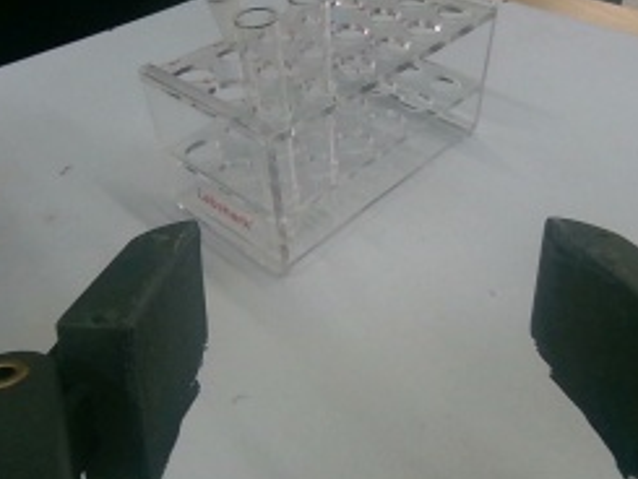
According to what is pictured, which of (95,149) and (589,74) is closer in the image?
(95,149)

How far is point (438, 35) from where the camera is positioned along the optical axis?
26.3 cm

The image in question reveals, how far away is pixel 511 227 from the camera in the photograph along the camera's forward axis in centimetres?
26.5

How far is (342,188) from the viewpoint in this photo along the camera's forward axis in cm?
28.4

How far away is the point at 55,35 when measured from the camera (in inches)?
24.22

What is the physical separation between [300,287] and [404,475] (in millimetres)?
91

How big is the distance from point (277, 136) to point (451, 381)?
110 millimetres

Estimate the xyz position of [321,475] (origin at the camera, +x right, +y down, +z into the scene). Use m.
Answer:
(0.001, 0.077, 0.182)

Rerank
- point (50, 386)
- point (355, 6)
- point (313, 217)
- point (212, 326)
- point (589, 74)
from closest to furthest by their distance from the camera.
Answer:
point (50, 386) → point (212, 326) → point (313, 217) → point (355, 6) → point (589, 74)

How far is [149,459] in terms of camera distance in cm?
7.3

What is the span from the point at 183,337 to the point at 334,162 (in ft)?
0.57

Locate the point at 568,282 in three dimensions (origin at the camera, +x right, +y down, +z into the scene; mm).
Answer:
(40, 7, 90)

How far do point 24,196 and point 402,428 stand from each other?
0.23 meters

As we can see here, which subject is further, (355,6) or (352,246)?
(355,6)

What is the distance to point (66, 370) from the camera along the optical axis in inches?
2.80

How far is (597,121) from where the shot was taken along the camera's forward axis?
1.082 feet

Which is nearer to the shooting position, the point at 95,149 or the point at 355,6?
the point at 355,6

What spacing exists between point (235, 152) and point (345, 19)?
101mm

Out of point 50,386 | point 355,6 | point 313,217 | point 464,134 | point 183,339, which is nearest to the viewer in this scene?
point 50,386

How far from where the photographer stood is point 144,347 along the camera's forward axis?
0.07 m

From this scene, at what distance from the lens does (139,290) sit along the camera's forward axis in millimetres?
78

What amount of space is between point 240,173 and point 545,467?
0.508 feet

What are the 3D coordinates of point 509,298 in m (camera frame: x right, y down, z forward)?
(0.079, 0.025, 0.234)
